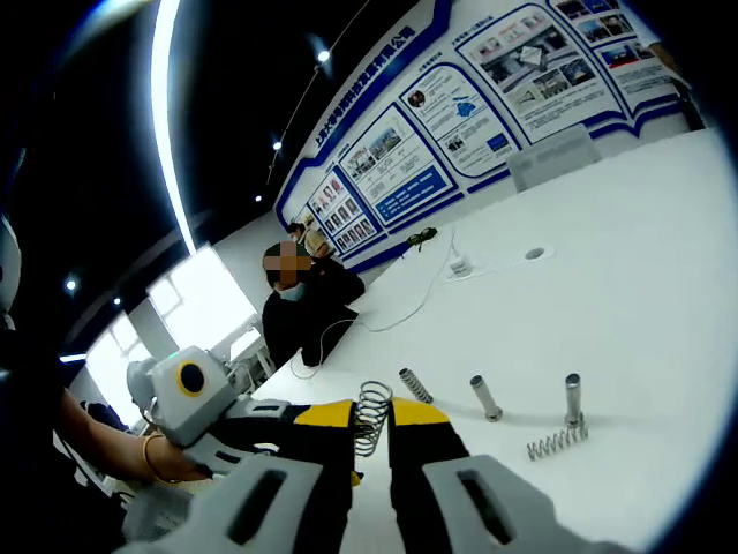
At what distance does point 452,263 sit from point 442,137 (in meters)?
1.958

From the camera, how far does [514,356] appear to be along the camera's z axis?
0.237m

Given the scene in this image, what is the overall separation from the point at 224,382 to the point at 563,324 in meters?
0.353

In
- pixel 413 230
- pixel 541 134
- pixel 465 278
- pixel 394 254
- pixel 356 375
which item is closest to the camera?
pixel 356 375

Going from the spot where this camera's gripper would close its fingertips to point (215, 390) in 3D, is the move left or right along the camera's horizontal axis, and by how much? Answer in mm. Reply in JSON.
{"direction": "left", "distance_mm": 131}

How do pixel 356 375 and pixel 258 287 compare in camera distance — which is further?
pixel 258 287

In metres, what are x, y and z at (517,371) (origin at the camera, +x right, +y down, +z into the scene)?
(0.154, 0.092, 0.215)

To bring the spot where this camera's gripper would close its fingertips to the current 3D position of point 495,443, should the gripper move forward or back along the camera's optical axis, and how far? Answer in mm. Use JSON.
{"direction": "forward", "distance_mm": 35}

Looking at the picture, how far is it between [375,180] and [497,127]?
157.1 cm

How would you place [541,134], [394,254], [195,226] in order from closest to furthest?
1. [541,134]
2. [394,254]
3. [195,226]

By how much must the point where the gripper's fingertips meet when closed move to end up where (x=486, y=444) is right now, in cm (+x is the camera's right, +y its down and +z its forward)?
(9.7, 8.1, 4.0)

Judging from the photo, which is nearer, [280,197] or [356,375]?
[356,375]

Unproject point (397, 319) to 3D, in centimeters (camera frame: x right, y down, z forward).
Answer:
(5.4, 7.7, 54.6)

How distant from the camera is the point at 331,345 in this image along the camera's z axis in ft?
2.075

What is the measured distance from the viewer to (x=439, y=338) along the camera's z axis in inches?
14.64

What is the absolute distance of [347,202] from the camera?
127.61 inches

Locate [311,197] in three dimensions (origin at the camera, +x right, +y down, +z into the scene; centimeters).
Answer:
(-99.7, -142.1, 367.5)

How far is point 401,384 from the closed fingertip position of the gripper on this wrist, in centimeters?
22.0

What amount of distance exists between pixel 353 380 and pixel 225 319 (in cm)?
460.4

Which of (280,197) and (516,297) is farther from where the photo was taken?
(280,197)

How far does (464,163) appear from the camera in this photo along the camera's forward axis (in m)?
1.923

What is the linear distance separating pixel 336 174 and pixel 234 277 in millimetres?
2905

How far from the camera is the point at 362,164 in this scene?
265.9cm

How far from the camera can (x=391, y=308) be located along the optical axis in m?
0.627

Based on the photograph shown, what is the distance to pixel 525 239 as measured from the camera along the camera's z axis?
1.514 ft

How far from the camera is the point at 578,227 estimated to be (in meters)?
0.338

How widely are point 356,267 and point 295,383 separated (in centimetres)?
359.8
